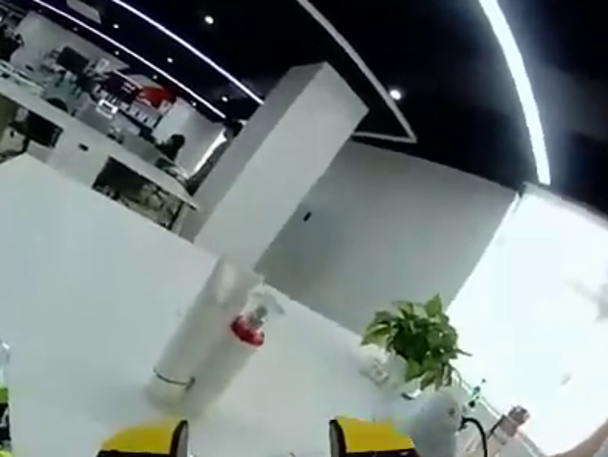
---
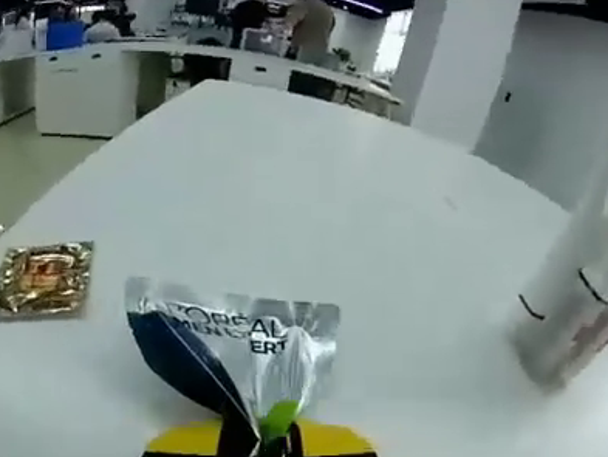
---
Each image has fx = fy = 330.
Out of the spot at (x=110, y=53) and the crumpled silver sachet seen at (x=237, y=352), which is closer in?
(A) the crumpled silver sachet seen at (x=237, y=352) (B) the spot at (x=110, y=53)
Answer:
A
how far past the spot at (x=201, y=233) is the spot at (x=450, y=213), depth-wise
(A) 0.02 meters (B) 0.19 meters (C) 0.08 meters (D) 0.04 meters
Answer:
B
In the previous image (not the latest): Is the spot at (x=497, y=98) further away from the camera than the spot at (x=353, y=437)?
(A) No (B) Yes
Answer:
B
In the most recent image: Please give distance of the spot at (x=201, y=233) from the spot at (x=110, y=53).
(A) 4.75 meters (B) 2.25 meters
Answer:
B
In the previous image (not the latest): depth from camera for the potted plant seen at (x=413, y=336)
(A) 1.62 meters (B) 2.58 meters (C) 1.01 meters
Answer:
C
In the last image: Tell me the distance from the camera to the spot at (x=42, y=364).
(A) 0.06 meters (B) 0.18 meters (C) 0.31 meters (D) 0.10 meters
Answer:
D
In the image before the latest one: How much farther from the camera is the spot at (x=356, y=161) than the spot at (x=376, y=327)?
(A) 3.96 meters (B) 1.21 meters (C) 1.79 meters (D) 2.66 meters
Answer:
D
